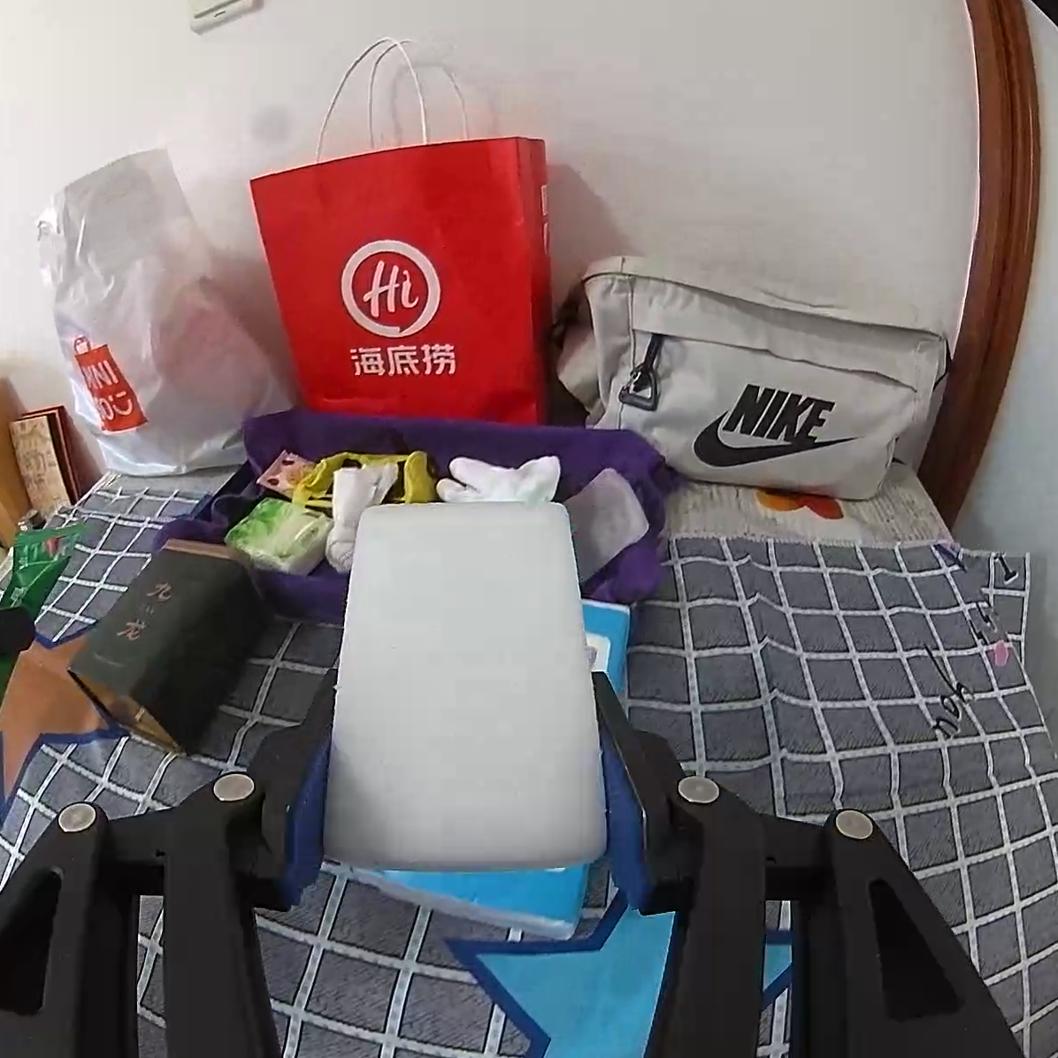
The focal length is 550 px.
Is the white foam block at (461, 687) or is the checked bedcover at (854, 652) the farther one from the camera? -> checked bedcover
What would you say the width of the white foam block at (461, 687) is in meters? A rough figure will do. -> 0.05
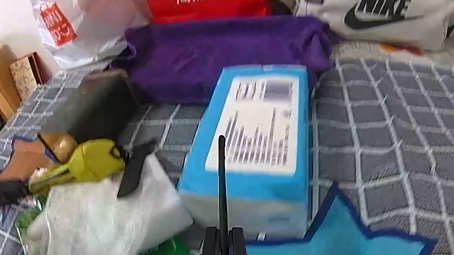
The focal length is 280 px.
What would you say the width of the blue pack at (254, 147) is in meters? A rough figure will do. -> 0.09
